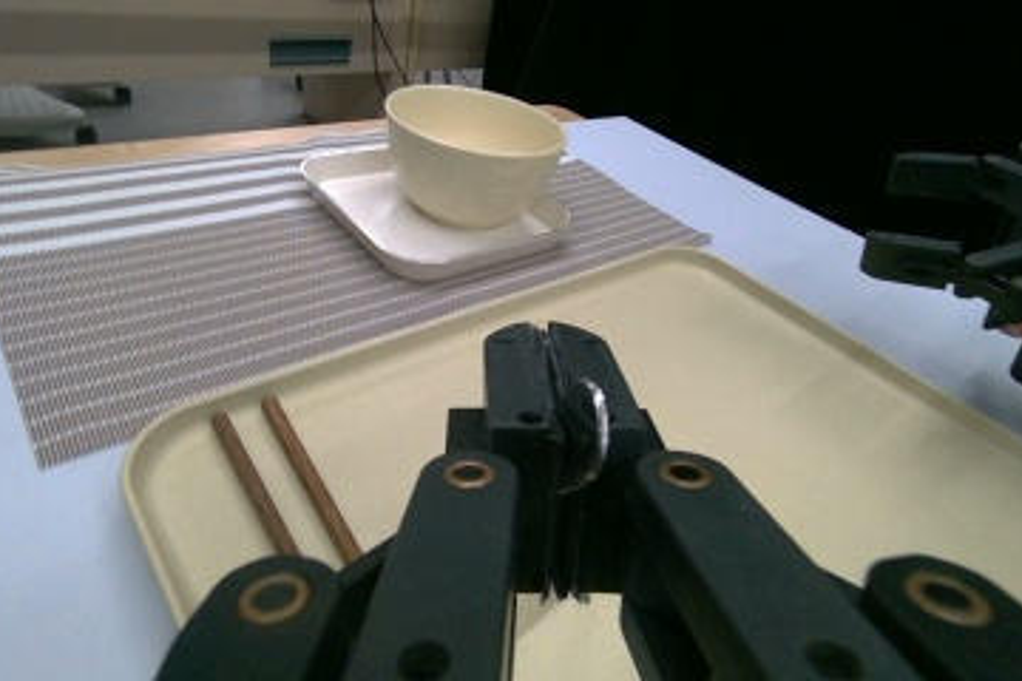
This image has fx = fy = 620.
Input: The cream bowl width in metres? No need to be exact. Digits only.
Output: 0.10
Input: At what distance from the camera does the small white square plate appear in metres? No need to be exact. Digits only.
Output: 0.39
